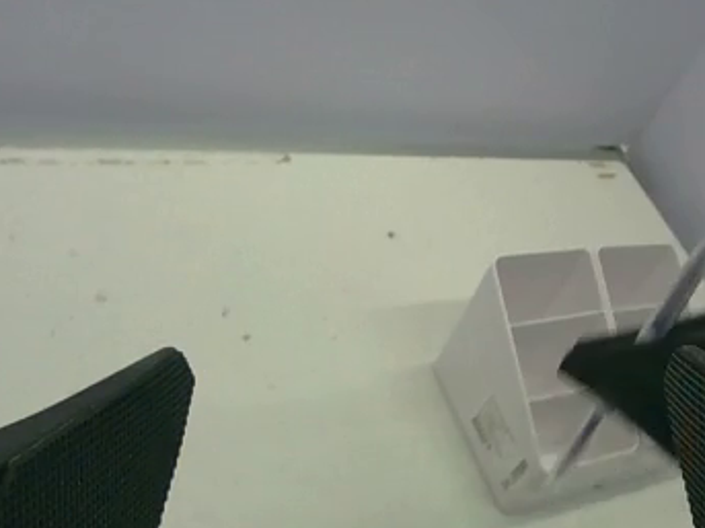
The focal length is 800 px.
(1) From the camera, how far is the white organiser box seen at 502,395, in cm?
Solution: 57.2 centimeters
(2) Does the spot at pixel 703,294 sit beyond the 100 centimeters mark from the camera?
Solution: No
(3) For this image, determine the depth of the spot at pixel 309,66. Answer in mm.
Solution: 760 millimeters
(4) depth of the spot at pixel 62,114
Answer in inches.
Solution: 28.4 inches
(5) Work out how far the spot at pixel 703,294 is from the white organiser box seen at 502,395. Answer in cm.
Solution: 40.0 centimeters
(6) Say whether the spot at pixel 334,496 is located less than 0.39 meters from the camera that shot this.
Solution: No
